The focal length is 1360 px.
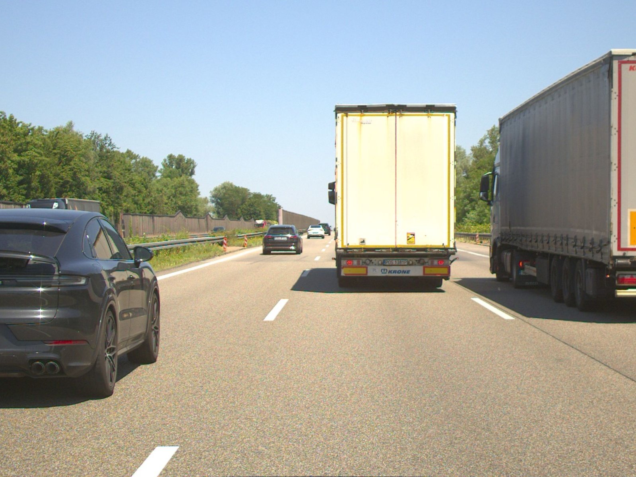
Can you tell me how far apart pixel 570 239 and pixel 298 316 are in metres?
5.88

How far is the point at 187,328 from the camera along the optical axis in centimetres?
1959

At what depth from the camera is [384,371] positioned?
1383 cm

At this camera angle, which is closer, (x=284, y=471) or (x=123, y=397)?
(x=284, y=471)

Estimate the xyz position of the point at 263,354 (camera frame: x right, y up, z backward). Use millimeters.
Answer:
(-625, -1325, -15710)

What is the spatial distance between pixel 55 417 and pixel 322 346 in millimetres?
7196

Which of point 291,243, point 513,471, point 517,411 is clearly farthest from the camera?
point 291,243

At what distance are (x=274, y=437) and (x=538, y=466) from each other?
2.04 m

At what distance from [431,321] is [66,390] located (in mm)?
11285

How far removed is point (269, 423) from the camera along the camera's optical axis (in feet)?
34.0

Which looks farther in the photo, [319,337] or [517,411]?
[319,337]

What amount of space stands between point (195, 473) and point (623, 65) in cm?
1330

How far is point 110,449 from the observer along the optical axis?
917cm

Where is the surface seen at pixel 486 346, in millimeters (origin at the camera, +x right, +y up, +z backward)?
(2044, -1303, -16500)

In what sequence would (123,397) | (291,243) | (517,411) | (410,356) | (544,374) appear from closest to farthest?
1. (517,411)
2. (123,397)
3. (544,374)
4. (410,356)
5. (291,243)

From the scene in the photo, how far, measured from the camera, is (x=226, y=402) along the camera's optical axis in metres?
11.6

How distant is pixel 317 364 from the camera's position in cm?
1472

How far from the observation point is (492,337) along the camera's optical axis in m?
18.0

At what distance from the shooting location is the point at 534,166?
2918cm

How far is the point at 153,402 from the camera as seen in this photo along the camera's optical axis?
11.7 meters

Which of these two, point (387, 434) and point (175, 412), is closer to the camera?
point (387, 434)

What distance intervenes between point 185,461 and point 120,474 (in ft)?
1.99

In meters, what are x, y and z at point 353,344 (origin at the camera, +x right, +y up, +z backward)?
(0.44, -1.32, -17.04)
